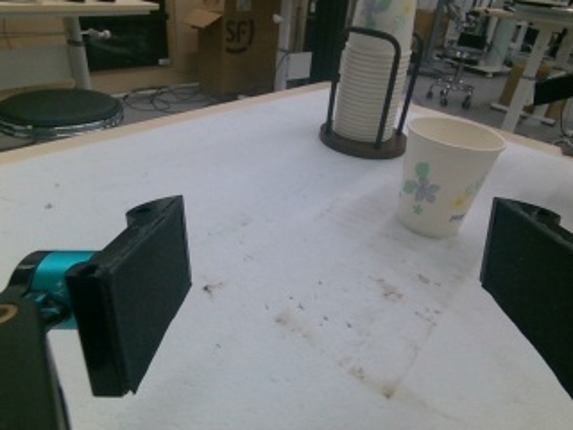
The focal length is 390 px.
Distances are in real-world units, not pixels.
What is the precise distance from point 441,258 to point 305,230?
105 millimetres

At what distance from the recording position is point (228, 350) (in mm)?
205

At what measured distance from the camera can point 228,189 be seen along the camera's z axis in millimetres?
349

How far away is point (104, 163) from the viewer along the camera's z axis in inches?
14.56

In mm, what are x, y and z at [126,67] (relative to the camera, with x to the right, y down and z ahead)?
(-1094, -1010, 2687)

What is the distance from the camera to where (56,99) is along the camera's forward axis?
3.793 ft

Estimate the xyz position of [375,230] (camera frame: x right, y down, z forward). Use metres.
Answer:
(0.072, 0.012, 0.313)

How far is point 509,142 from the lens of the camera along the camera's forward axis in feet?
1.766

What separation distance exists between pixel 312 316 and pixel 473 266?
137 mm

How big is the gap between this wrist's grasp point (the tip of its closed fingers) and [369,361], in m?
0.120

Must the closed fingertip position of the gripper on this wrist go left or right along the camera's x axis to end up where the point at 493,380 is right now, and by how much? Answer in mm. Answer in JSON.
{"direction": "right", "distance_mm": 96}

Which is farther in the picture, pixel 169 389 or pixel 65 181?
pixel 65 181

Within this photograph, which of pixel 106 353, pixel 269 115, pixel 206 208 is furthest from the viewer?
pixel 269 115

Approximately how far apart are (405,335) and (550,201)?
276mm

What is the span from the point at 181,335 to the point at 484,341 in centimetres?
17.3

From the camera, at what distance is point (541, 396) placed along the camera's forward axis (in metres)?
0.194

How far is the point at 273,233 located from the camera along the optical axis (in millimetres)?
298

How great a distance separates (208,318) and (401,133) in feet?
1.182

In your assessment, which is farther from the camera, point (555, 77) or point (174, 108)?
point (174, 108)

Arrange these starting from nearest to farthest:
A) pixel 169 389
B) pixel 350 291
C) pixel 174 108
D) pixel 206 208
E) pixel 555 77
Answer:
pixel 169 389 → pixel 350 291 → pixel 206 208 → pixel 555 77 → pixel 174 108

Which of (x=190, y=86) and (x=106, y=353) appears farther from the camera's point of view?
(x=190, y=86)

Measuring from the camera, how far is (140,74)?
8.922 feet

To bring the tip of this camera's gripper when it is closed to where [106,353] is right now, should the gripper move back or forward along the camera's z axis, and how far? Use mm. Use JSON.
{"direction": "back", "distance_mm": 42}

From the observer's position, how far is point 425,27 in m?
3.846

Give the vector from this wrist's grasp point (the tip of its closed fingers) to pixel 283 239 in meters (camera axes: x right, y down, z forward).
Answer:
(-0.016, 0.011, 0.180)

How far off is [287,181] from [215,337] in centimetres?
19.3

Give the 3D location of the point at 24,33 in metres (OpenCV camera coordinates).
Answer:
(-1.228, -0.852, 1.854)
